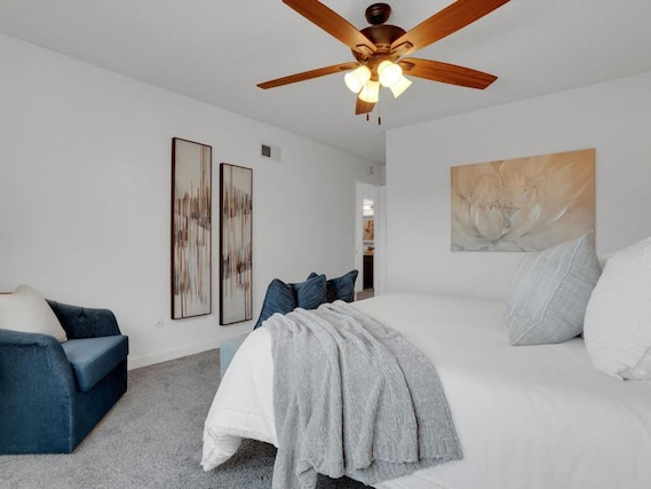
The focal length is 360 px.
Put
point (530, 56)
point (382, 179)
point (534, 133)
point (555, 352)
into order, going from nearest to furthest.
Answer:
point (555, 352) → point (530, 56) → point (534, 133) → point (382, 179)

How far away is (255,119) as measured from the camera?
4.23 m

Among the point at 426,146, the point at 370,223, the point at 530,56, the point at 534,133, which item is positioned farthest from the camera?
the point at 370,223

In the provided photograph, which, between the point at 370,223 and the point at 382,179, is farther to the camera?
the point at 370,223

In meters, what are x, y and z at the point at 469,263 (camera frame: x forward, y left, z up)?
(4.03, -1.61, -0.22)

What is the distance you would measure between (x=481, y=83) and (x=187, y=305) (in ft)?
10.3

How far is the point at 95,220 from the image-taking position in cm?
291

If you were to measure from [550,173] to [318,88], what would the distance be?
7.92ft

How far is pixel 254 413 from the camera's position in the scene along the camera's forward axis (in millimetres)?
1453

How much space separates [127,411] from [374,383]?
1.89 metres

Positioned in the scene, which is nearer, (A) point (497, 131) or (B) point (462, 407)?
(B) point (462, 407)

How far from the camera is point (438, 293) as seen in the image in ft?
13.9

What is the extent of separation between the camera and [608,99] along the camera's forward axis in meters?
3.32

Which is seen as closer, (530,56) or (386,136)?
(530,56)

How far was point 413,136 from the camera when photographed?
443 cm

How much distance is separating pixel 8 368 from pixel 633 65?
486 cm

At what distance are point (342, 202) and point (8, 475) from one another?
478 cm

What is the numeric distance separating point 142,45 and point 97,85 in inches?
25.7

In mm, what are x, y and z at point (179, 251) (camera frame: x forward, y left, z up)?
(3436, 1432, -68)

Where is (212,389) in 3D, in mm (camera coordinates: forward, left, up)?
(2674, 860, -1102)

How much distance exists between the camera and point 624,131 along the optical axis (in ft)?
10.7

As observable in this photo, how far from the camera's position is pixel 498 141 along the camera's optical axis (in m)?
3.87

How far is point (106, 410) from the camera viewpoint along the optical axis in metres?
2.26
